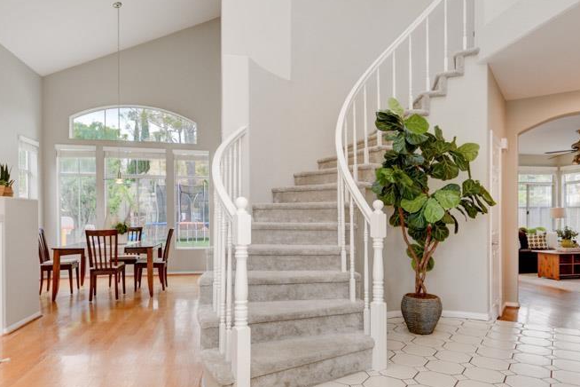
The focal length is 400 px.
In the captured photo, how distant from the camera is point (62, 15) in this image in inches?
235

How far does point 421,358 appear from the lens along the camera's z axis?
2722 mm

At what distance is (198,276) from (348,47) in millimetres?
4625

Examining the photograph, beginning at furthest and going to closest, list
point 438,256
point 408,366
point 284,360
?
point 438,256
point 408,366
point 284,360

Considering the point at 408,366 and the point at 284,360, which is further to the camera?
the point at 408,366

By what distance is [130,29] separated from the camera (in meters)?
7.05

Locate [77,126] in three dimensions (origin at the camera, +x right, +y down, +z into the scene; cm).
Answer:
(-377, -117, 755)

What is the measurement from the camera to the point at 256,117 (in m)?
4.22

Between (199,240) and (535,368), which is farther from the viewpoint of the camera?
(199,240)

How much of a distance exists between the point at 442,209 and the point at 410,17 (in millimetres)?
3370

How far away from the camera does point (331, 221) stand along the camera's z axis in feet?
11.7

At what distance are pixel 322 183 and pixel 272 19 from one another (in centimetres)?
201

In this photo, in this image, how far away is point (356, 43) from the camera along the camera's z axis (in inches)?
203

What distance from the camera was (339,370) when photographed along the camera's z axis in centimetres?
239

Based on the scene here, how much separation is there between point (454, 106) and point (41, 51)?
20.5 ft

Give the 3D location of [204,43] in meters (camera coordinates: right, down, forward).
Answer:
(-1.58, -2.78, 7.90)

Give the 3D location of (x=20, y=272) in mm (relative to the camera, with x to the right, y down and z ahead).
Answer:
(-2628, 782, 4076)

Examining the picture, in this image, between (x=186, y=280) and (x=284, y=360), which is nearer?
(x=284, y=360)

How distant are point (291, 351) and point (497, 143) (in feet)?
11.0

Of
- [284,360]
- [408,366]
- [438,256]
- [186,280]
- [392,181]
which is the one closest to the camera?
[284,360]

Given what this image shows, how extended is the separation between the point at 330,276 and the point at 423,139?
1357 mm

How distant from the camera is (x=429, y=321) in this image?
3236mm

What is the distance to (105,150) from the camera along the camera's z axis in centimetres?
753
